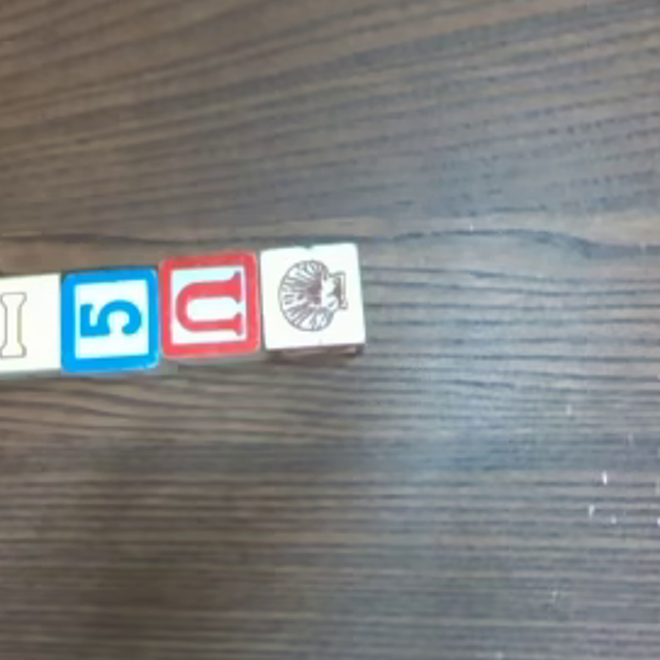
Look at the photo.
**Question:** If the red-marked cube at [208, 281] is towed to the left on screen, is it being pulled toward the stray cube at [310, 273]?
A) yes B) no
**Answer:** B)

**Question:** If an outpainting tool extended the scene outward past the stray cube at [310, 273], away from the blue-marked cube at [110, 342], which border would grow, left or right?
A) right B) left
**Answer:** A)

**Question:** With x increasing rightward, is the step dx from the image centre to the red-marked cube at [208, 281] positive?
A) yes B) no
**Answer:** B)

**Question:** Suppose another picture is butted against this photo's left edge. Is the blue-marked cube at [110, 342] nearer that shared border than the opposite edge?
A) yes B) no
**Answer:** A)

